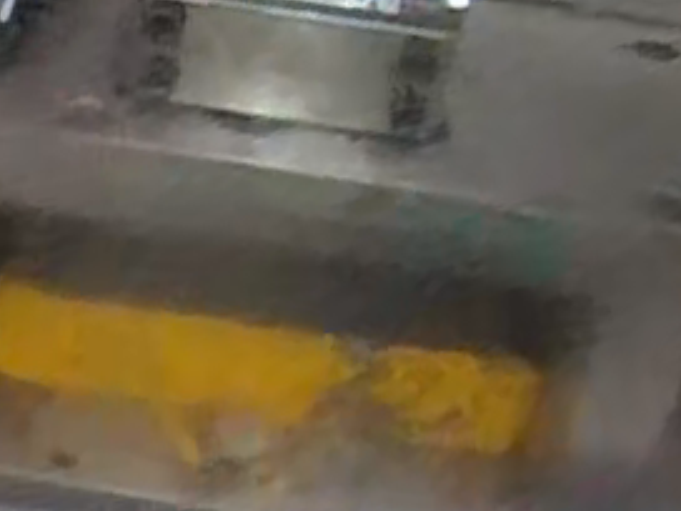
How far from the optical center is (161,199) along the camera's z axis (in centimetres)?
67.7

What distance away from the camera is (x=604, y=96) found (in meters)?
0.78

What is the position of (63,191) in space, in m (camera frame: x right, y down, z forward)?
(-0.117, -0.027, 0.675)

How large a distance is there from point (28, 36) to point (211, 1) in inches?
3.82

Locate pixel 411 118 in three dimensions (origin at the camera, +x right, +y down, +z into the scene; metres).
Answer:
(0.027, -0.054, 0.641)

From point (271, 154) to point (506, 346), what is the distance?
26.7cm

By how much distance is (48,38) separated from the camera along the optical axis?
67.3cm

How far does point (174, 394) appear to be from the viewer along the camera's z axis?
0.78 m

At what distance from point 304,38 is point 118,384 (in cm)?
23.5

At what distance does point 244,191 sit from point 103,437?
0.585 feet

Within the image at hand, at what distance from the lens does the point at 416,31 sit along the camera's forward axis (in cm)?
62.7

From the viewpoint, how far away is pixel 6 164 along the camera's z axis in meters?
0.66

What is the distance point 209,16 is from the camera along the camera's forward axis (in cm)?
62.8

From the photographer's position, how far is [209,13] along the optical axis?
0.63 m

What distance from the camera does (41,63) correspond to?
66.5 cm

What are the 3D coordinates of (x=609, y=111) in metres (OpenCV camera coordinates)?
(0.125, -0.068, 0.779)

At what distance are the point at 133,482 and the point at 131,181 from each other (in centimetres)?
17.0

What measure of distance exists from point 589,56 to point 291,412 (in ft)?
0.72
